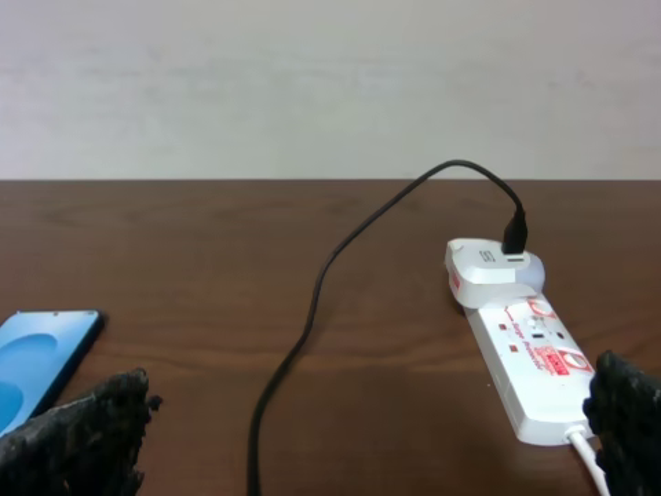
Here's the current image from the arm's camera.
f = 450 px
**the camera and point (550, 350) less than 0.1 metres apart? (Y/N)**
N

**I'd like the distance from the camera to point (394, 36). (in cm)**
51.3 centimetres or so.

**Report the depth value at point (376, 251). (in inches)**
17.8 inches, roughly.

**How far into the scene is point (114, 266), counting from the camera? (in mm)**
It's roughly 438 millimetres from the lens.

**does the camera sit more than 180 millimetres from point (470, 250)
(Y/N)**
Y

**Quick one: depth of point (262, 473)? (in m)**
The camera is 0.255 metres from point (262, 473).

